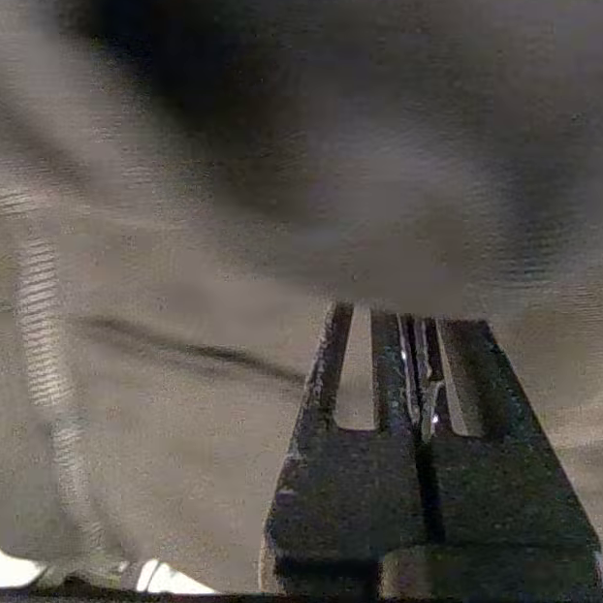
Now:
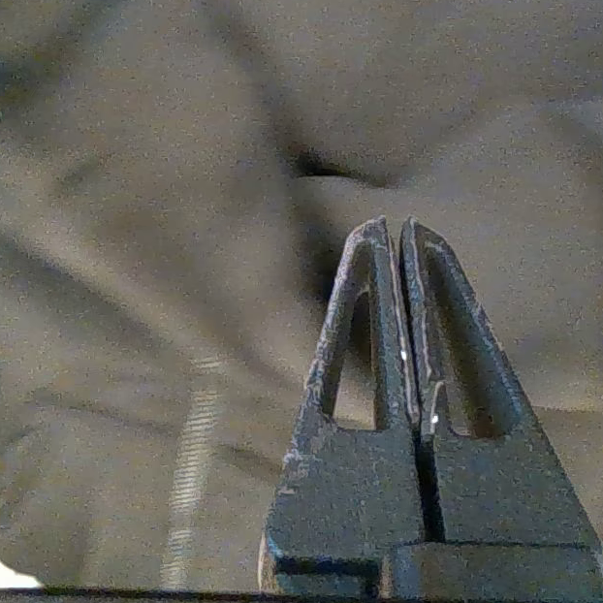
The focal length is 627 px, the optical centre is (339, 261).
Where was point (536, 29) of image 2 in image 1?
out of view
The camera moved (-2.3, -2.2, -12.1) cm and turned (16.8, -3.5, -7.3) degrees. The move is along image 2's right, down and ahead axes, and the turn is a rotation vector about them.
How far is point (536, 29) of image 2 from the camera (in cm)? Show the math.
Match in image 1: out of view, so can't triangulate
Depth: about 19.8 cm
